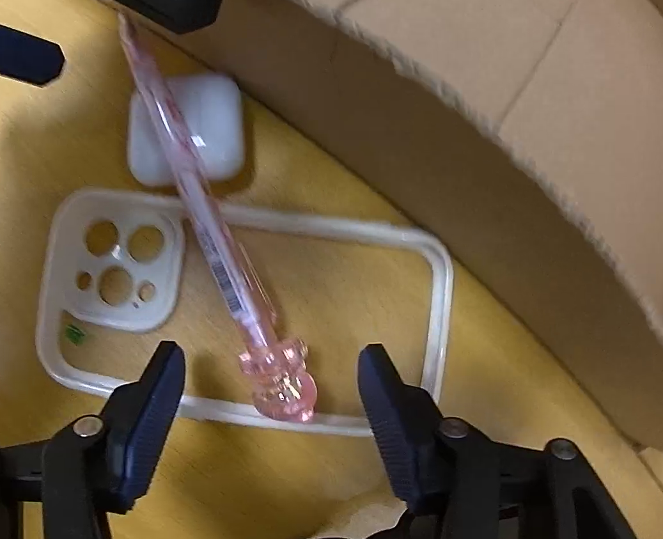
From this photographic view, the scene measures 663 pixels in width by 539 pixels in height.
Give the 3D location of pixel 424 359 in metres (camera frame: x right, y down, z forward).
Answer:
(0.033, 0.031, 0.133)

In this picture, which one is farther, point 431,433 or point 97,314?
point 97,314

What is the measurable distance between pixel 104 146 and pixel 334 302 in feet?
0.337

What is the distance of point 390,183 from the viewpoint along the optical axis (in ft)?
0.411

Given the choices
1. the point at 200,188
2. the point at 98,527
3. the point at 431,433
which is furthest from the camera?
the point at 200,188

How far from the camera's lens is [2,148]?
0.387ft

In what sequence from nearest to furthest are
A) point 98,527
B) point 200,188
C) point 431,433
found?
point 98,527, point 431,433, point 200,188

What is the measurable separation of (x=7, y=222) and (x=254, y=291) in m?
0.106

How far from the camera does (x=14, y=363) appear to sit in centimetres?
11.2

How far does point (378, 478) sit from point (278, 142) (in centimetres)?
12.6

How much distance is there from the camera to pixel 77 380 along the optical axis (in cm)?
11.6

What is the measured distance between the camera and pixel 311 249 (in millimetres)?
131

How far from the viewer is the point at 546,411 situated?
13.7 centimetres

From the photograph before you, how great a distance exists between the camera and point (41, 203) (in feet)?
0.390

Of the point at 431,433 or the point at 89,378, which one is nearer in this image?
the point at 431,433

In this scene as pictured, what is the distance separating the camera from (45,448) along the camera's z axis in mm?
59

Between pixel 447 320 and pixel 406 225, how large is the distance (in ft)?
0.120

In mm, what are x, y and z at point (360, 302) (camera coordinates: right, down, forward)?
(10, 11, 131)

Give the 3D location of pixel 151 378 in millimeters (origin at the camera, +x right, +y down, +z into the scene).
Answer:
(-44, 28, 88)

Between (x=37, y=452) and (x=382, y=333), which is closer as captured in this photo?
(x=37, y=452)

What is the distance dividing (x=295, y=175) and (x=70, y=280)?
91 mm

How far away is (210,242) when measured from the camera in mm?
114

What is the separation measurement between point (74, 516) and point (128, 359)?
0.264 ft
